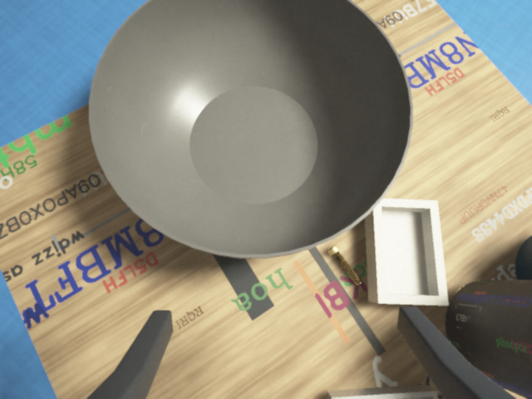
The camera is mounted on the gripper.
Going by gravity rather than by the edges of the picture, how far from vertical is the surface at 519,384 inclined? ~0°
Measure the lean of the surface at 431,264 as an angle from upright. ~1°
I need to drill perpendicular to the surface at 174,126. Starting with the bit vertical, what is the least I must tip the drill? ~31°
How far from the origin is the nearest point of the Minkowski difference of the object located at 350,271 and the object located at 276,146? ~29mm
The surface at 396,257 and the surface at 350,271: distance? ~40mm
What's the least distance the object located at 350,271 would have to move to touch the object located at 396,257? ~6mm
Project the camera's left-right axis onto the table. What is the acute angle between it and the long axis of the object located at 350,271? ~53°
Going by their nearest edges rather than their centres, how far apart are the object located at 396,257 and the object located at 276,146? ~19mm
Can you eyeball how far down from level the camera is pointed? ~75°
